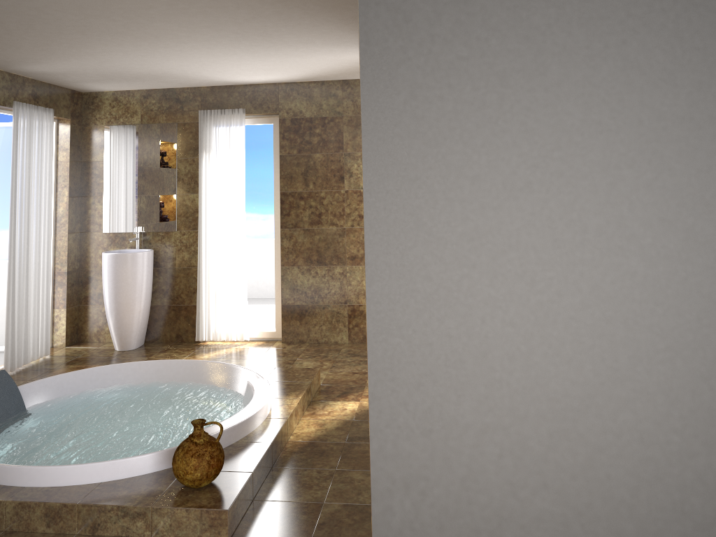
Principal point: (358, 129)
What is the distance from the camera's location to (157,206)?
19.7ft

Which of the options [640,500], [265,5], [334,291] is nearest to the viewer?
[640,500]

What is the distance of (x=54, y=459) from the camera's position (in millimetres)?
3110

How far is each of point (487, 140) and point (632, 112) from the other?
443 mm

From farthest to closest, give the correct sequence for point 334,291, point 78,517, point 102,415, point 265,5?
1. point 334,291
2. point 102,415
3. point 265,5
4. point 78,517

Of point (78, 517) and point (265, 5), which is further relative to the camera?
point (265, 5)

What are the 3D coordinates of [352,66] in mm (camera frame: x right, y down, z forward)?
(-52, -552, 5260)

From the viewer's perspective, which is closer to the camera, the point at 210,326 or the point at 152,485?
the point at 152,485

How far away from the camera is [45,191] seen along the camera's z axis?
5.51 meters

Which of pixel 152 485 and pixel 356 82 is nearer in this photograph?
pixel 152 485

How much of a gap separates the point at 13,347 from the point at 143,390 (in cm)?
157

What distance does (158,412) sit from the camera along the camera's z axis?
3.76m

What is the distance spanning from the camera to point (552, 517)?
1767mm

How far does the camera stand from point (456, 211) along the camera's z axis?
1.89 m

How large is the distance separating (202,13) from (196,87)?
2.56 meters

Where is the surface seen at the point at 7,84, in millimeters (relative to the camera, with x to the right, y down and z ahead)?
(-2974, -378, 5126)

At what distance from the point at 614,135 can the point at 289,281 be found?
174 inches

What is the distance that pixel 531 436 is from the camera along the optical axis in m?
1.79

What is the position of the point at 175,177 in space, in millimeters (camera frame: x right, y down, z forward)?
(-1808, 481, 6000)

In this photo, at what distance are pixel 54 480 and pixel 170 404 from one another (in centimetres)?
118

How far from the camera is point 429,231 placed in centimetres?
189

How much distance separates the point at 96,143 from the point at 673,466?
5.73 meters

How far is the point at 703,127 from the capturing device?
1818 mm
